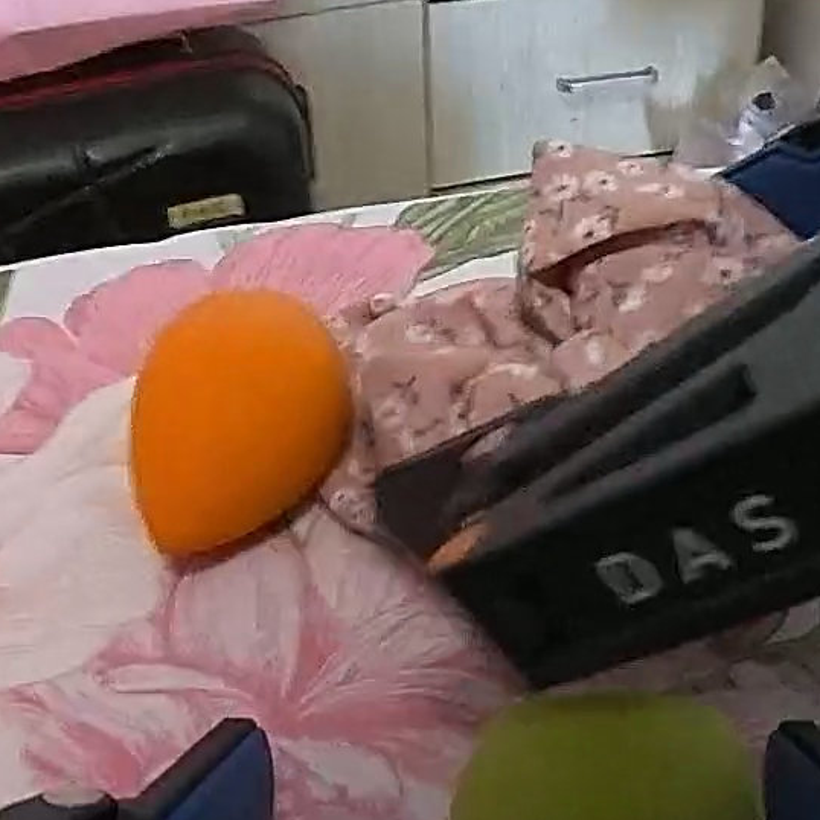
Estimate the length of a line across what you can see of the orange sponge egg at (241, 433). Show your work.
Real size ≈ 4.7 cm
Opposite edges: (230, 289), (251, 544)
Apparent size = √((251 − 230)² + (544 − 289)²) = 256 px
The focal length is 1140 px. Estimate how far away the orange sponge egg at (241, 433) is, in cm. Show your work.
Distance from the camera = focal length × real size ÷ apparent size = 1140 × 4.7 ÷ 256 = 20.9 cm
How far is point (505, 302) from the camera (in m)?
0.193
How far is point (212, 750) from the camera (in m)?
0.129
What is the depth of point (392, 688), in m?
0.184
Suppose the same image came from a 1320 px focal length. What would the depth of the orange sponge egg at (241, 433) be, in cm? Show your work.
Distance from the camera = focal length × real size ÷ apparent size = 1320 × 4.7 ÷ 256 = 24.2 cm
